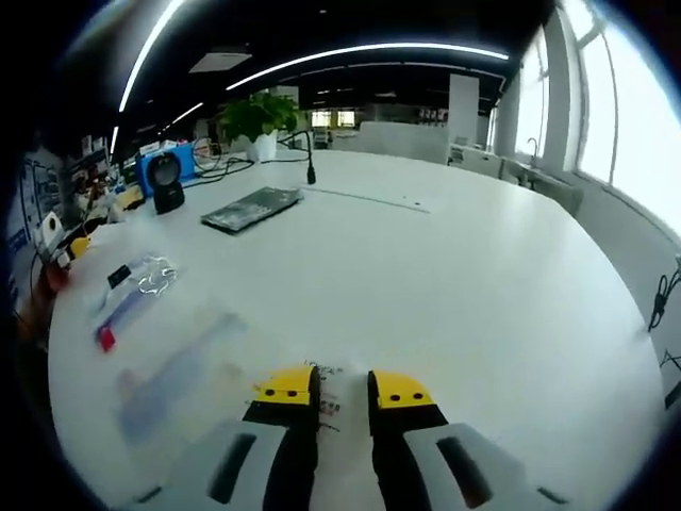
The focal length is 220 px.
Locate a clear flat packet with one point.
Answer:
(176, 367)

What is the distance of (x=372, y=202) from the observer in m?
0.360

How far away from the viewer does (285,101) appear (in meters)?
0.681

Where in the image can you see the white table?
[458, 277]

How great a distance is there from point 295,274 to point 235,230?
14.1 centimetres

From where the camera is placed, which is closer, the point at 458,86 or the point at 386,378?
the point at 386,378

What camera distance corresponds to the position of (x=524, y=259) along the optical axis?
0.230 metres

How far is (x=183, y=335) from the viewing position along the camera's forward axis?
129mm

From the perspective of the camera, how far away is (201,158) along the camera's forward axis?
106.6cm

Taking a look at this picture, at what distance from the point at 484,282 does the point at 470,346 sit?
83 mm

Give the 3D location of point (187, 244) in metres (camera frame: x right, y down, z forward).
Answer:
(-0.226, -0.026, 0.246)

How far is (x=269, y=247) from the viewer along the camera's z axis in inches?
9.38

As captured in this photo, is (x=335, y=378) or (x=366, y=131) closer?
(x=335, y=378)

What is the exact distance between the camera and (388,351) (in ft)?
0.439

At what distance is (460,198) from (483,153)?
240.3 cm

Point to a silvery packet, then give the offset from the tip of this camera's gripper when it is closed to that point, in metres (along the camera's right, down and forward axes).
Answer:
(250, 210), offset (-0.170, -0.137, 0.187)

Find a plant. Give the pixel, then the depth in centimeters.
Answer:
[255, 122], 68.2 centimeters

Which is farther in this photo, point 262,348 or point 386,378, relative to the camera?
point 262,348

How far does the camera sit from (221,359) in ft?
0.392

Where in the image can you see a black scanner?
[162, 183]

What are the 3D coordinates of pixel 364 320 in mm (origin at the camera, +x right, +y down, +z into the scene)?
(8, 41, 156)

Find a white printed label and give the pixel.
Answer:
(330,399)

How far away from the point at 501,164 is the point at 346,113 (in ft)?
13.044
